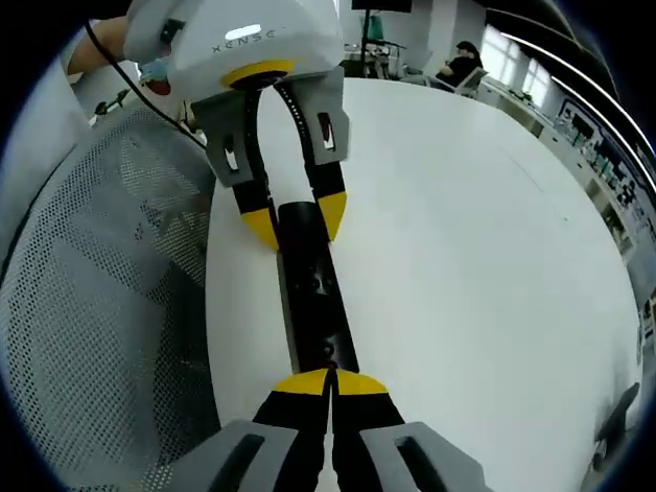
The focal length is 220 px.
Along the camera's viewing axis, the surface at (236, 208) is 21.4 cm out.
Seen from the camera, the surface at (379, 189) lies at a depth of 23.2 cm.
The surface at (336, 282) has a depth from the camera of 16.1 cm.
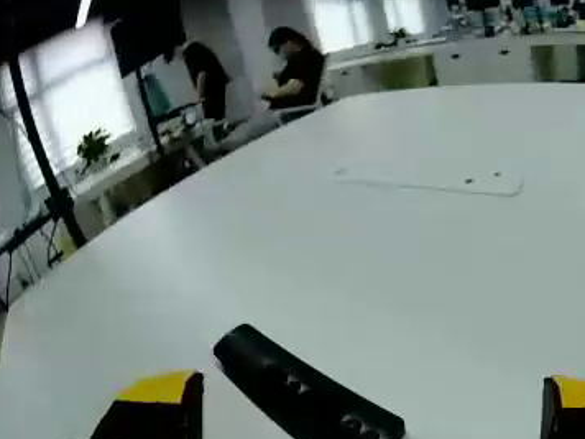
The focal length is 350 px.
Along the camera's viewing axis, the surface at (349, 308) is 25.1 cm out.
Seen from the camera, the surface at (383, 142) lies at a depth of 56.3 cm.
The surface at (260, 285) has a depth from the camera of 31.9 cm.
